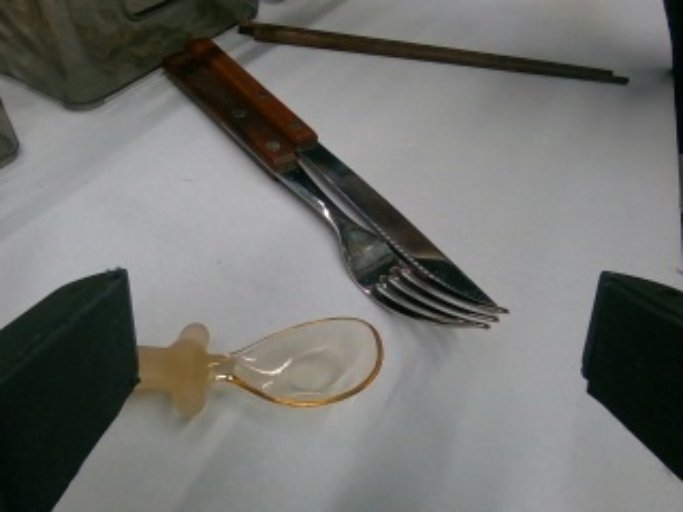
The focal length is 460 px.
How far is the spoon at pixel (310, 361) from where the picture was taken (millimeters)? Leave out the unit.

147

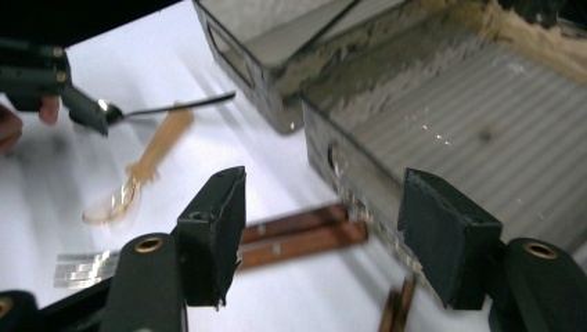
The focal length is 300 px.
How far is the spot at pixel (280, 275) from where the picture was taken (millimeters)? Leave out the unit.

202

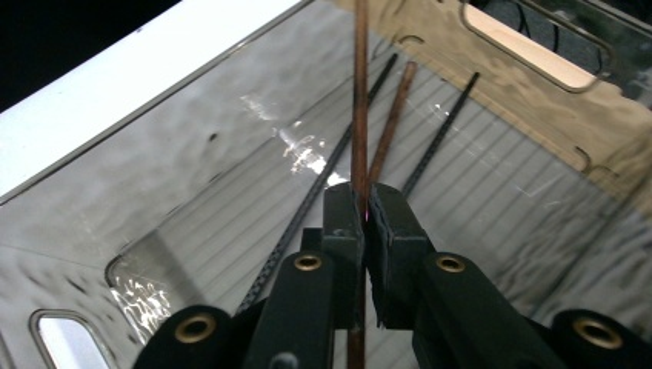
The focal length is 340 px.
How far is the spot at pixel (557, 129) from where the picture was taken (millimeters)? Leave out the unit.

201

